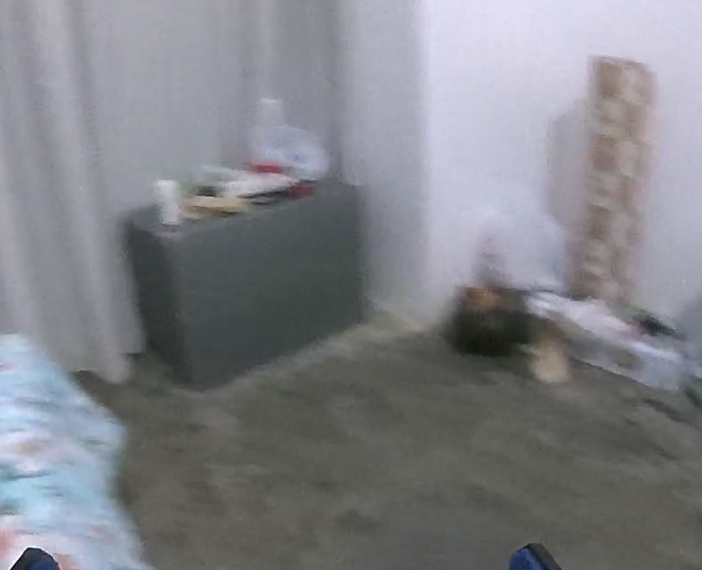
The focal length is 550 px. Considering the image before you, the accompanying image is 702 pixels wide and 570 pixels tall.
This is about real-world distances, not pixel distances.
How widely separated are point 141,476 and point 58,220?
0.64m

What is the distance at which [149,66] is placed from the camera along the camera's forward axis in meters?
1.30

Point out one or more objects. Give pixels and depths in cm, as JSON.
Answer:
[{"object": "grey cabinet", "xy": [254, 271], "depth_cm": 128.0}, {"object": "patterned column", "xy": [614, 173], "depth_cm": 134.1}]

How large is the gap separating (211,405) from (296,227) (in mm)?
467

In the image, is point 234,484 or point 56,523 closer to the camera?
point 56,523

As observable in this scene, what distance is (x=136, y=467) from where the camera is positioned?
1036 mm

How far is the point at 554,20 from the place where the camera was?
1.46 m

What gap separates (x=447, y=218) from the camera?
1499 mm

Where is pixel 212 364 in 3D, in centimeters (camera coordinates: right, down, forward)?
(-32.6, 18.4, 127.2)

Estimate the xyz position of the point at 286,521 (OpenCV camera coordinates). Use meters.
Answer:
(-0.108, 0.408, 0.893)

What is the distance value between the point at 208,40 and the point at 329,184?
1.708ft

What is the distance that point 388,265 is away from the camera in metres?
1.62

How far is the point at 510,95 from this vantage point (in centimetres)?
149.2

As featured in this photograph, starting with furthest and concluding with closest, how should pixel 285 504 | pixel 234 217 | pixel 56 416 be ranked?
pixel 234 217 → pixel 285 504 → pixel 56 416

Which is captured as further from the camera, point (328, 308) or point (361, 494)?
point (328, 308)

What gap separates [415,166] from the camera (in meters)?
1.43

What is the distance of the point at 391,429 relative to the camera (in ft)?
3.70

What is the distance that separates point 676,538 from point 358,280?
3.307 feet
